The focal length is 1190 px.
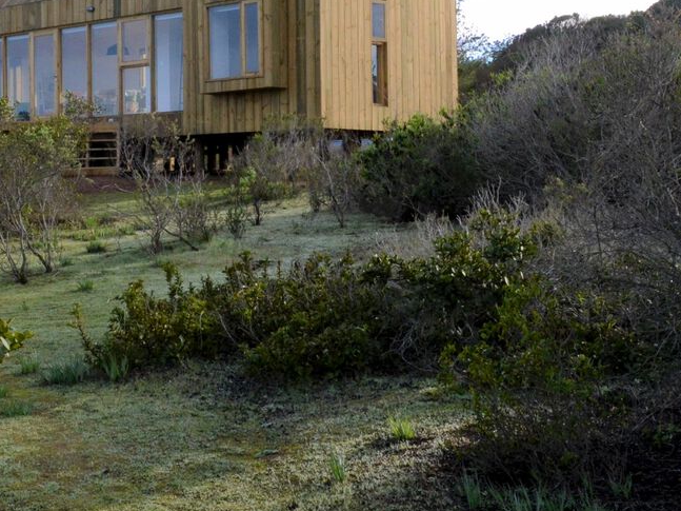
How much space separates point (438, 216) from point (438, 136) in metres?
1.43

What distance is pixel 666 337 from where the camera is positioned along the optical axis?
17.7 ft

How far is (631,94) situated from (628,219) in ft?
17.4

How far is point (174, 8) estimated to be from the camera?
20.9 metres

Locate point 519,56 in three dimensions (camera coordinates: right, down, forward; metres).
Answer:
(4.18, -4.69, 28.20)

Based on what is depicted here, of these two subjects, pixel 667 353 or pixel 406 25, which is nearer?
pixel 667 353

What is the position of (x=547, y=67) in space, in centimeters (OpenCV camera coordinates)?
(219, -200, 1282)

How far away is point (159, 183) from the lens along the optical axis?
13.0m

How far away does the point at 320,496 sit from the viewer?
4.66 meters

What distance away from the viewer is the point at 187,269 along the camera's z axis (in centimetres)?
979

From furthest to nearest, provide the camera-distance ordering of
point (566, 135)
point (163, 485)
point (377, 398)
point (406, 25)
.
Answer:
point (406, 25)
point (566, 135)
point (377, 398)
point (163, 485)

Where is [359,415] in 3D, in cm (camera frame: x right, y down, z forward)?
(8, 76, 576)

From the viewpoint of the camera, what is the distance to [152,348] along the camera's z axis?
692cm

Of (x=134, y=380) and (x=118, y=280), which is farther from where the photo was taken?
(x=118, y=280)

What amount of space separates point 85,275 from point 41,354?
3024 millimetres

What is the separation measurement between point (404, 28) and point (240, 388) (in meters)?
16.2

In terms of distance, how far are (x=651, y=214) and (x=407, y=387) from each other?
5.23ft

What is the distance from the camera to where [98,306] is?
344 inches

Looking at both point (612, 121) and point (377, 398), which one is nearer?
point (377, 398)

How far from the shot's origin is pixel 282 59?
64.5 feet

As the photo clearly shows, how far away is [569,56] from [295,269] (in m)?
7.09

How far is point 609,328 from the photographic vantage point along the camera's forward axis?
5622 mm

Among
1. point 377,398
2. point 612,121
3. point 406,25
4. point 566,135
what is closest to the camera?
point 377,398
